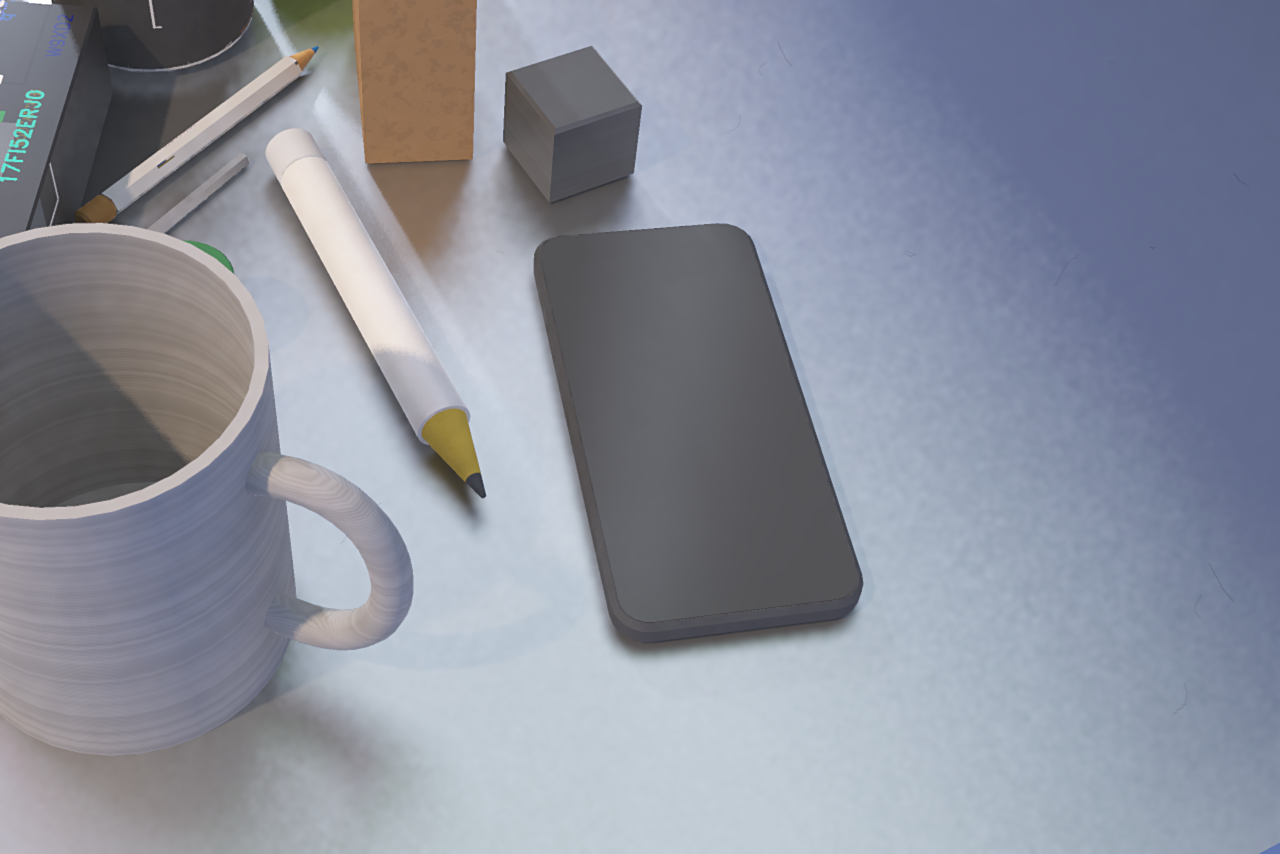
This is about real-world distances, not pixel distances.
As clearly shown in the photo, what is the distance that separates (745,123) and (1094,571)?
0.651 feet

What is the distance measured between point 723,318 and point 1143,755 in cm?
17.4

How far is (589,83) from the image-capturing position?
55.6cm

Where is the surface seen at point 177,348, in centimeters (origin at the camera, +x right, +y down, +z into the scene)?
(-11.4, -1.9, 43.3)

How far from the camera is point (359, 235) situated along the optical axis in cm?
52.8

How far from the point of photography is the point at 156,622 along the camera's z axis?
39.4 centimetres

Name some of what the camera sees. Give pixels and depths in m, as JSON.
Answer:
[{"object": "block", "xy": [571, 123], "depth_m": 0.543}, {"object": "pencil", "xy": [193, 140], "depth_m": 0.558}]

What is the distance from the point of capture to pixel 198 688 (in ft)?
1.389

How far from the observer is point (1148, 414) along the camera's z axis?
534 mm

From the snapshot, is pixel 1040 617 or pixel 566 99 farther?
pixel 566 99

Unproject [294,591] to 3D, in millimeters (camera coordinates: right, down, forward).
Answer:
(-90, 43, 459)

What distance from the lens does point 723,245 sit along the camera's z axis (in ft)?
1.804

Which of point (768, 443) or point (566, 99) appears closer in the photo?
point (768, 443)

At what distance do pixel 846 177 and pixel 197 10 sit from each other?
0.218m

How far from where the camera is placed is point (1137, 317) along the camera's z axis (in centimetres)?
55.9

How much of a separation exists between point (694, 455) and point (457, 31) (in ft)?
0.490

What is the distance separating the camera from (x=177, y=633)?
15.80 inches

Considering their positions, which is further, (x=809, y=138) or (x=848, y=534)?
(x=809, y=138)
